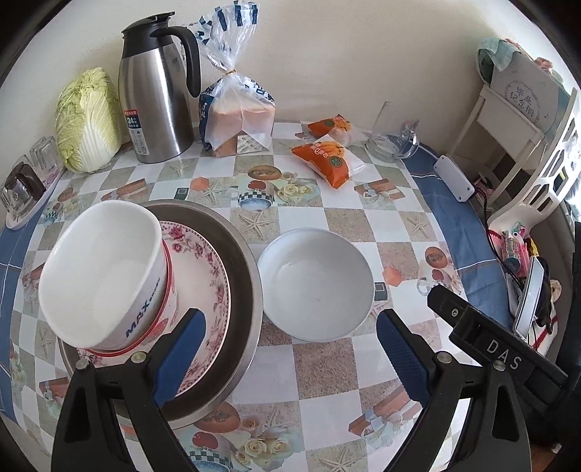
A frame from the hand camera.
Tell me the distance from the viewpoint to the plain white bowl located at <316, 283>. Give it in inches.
9.4 in
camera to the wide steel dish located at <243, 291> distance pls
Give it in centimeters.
18.0 cm
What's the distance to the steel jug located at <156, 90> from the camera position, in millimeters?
232 mm
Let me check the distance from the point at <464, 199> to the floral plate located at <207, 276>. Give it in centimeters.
53.0 cm
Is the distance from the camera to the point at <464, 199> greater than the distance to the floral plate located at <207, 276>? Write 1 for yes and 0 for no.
1
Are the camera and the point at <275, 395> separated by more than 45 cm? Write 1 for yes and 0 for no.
0
